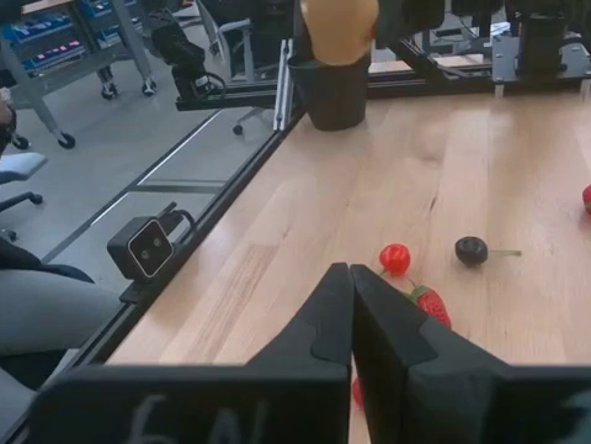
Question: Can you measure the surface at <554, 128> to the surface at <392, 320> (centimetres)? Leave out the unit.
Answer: 50.9

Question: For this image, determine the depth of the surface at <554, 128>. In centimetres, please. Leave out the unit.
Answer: 46.3

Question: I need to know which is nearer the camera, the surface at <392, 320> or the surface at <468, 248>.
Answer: surface at <392, 320>

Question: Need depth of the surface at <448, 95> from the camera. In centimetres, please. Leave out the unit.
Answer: 61.6

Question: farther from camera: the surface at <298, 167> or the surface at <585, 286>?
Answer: surface at <298, 167>

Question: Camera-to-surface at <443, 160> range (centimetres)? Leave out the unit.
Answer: 46.1

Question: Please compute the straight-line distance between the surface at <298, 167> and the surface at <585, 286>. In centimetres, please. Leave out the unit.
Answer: 35.0

